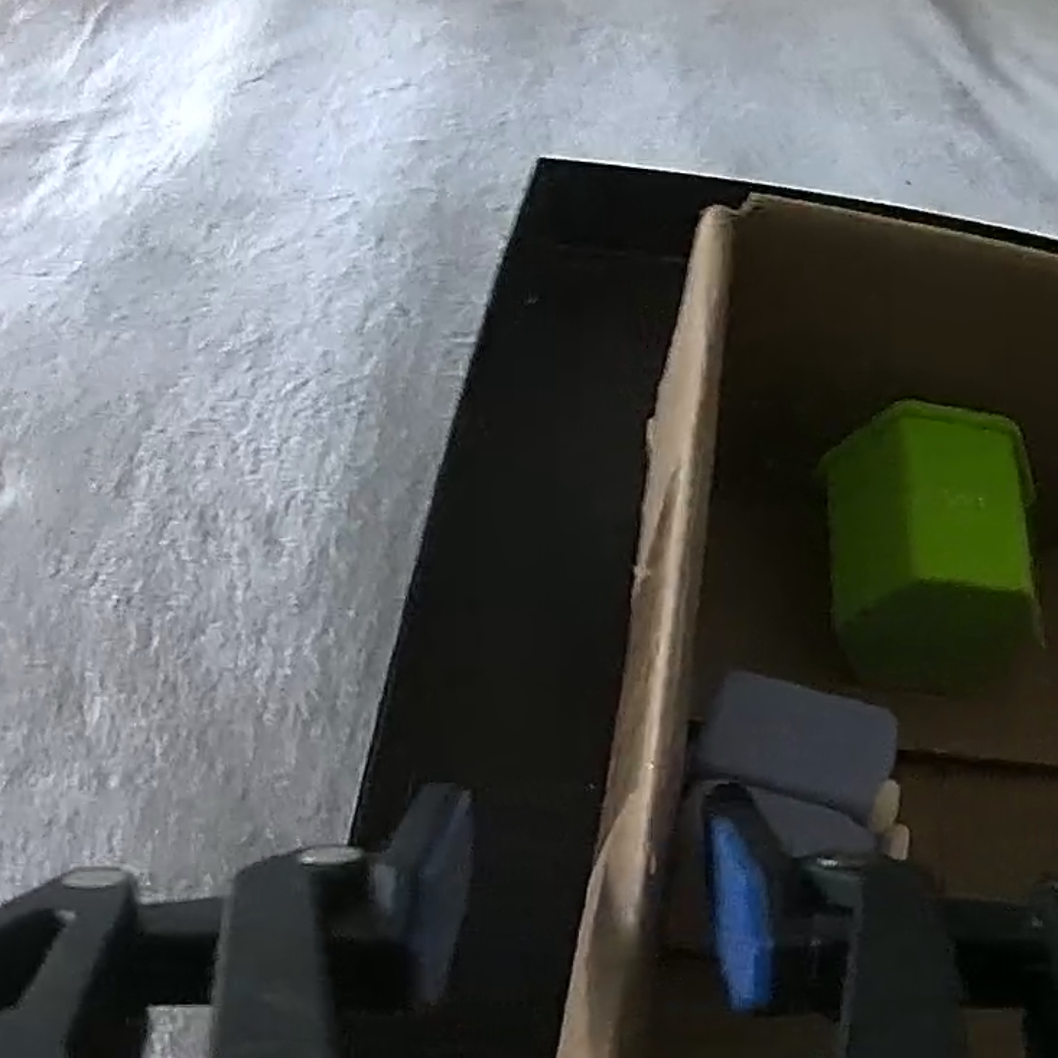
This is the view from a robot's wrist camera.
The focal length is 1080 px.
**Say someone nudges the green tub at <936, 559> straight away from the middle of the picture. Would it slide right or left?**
right

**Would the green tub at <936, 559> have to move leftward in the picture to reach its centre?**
yes

